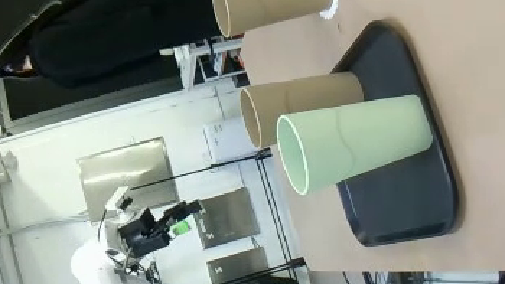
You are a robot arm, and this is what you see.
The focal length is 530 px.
<question>How wide do my fingers need to spread to hold the mint cup @ [329, 146] in millimetres?</question>
<answer>70 mm.</answer>
<question>Along its longest axis, how long is the mint cup @ [329, 146] in millimetres?</question>
<answer>168 mm.</answer>
<question>the depth at the tan cup @ [266, 103] in millimetres?</question>
<answer>654 mm.</answer>
<question>the depth at the mint cup @ [329, 146] in millimetres?</question>
<answer>511 mm.</answer>
